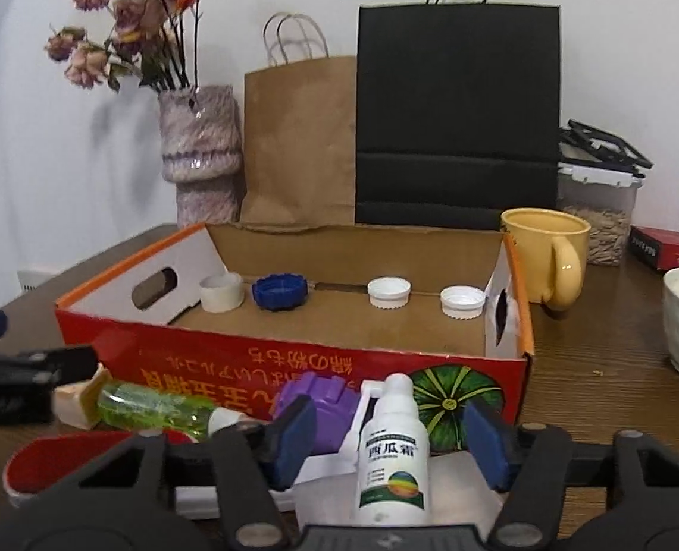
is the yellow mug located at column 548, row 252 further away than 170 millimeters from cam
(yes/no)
yes
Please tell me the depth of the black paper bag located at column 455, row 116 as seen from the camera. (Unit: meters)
~0.495 meters
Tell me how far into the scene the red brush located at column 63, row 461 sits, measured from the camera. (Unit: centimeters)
~19.7 centimeters
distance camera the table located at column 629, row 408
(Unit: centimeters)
~24.6 centimeters
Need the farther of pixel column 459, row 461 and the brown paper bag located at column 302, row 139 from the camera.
the brown paper bag located at column 302, row 139
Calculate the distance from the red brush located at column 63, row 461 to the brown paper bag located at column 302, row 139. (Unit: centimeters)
~52.7 centimeters
